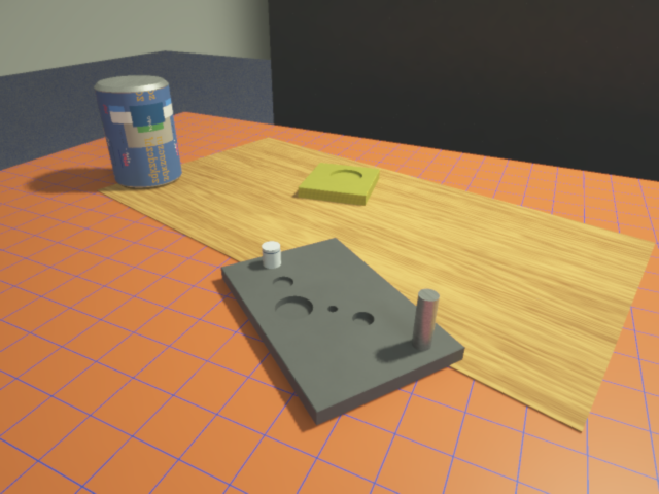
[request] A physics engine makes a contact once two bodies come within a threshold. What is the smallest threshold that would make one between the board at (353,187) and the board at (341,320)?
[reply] 3.7 inches
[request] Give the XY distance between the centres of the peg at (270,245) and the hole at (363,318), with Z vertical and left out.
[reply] 3.8 inches
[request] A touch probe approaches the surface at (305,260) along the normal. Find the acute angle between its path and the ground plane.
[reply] 90°
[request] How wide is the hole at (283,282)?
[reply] 0.6 inches
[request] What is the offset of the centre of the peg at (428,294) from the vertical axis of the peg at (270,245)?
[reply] 5.4 inches
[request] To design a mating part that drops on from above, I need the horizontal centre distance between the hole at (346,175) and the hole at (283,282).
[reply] 8.8 inches
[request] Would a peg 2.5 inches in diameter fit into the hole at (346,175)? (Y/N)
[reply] N
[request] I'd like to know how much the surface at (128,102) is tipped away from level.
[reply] 90°
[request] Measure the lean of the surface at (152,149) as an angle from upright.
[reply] 0°
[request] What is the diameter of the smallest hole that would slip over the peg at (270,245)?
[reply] 0.6 inches
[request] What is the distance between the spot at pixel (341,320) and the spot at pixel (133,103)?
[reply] 12.8 inches
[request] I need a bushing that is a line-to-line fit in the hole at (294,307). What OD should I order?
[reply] 1.0 inches
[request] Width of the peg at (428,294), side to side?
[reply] 0.5 inches
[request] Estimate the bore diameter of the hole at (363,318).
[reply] 0.6 inches
